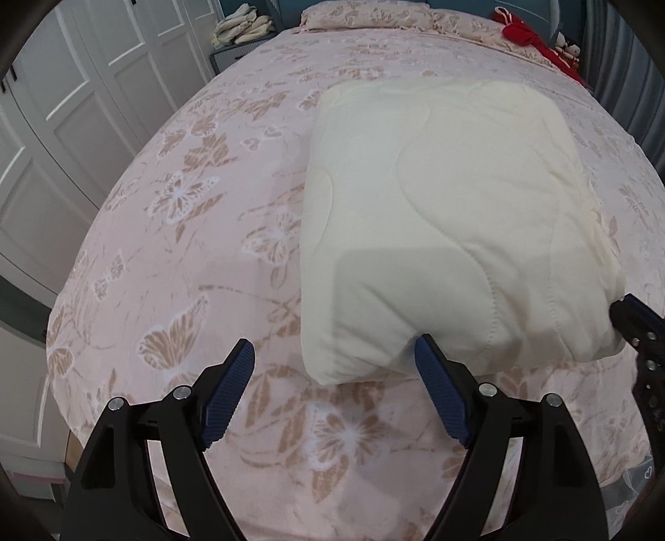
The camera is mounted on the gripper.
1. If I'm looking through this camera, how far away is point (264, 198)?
Roughly 284 mm
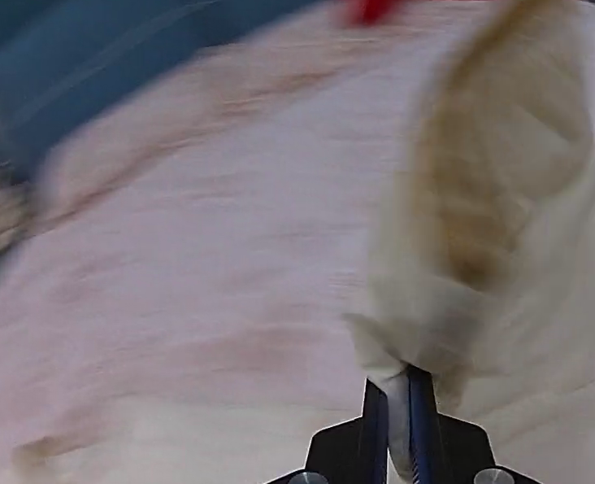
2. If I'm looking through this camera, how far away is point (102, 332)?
Roughly 711 mm
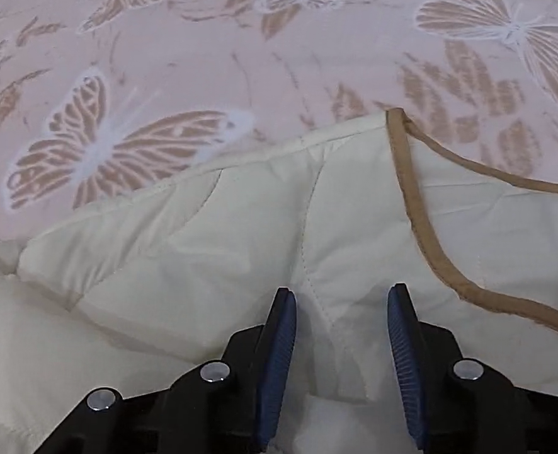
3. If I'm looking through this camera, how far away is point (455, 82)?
Roughly 180 mm
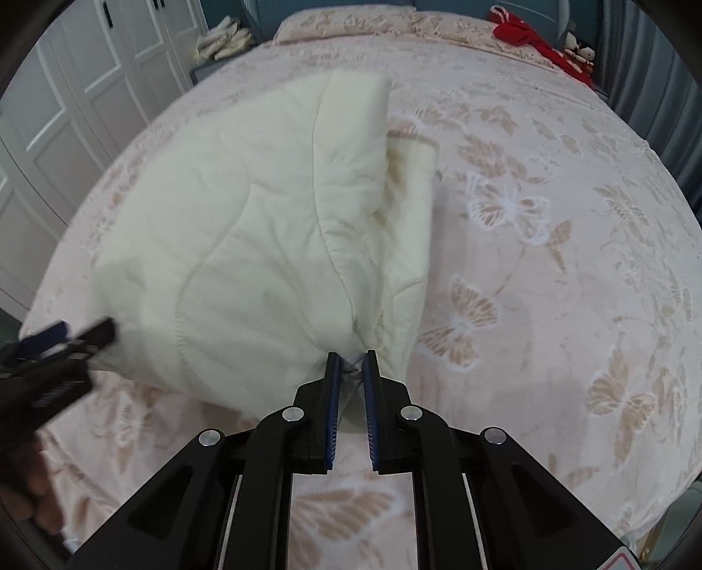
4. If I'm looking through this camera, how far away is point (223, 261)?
Roughly 113 mm
